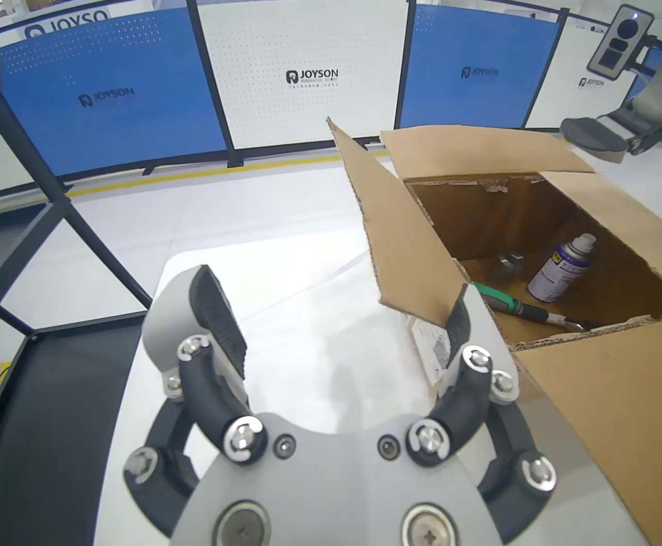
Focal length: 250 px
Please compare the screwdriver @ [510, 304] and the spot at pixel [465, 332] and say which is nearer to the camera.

The spot at pixel [465, 332]

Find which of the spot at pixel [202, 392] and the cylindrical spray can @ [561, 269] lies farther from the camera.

The cylindrical spray can @ [561, 269]

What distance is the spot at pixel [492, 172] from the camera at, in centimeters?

32.0 centimeters

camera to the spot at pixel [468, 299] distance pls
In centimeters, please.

10.8 centimeters

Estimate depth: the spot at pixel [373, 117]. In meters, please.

2.206 meters

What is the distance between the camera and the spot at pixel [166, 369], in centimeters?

8.0 centimeters

